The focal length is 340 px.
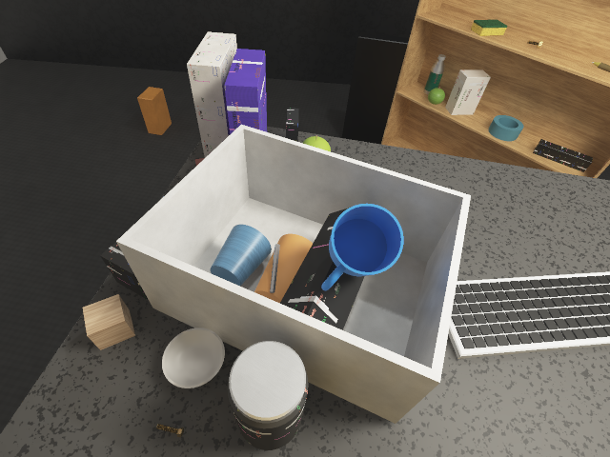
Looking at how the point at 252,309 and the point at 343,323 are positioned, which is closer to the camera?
the point at 252,309

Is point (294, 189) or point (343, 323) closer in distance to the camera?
point (343, 323)

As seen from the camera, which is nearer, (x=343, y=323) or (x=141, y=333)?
(x=343, y=323)

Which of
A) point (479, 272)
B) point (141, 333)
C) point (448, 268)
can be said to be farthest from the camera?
point (479, 272)

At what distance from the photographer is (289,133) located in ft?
2.609

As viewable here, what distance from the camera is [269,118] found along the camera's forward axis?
2565 millimetres

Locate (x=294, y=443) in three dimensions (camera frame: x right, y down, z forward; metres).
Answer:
(-0.013, 0.276, 0.442)

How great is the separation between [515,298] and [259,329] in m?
0.443

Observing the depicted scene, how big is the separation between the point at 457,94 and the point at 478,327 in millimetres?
1191

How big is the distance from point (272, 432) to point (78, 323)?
36.5cm

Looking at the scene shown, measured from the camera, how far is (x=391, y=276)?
619 mm

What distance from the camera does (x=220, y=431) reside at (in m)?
0.446

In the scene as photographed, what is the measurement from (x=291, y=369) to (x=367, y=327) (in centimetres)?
22.3

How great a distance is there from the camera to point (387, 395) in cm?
41.1

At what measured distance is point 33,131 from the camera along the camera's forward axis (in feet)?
7.492

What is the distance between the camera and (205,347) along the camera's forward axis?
51.3 cm

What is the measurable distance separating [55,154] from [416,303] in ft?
7.898

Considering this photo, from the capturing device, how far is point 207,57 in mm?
666

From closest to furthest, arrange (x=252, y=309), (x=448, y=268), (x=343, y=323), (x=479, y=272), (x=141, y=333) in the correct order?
(x=252, y=309) < (x=448, y=268) < (x=343, y=323) < (x=141, y=333) < (x=479, y=272)

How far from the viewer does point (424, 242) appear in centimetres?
61.4

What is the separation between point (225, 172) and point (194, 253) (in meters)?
0.150

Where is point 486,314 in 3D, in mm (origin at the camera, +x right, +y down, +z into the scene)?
(297, 141, 564)

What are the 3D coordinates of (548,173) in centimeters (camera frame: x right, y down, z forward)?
(60.4, -13.6, 85.5)
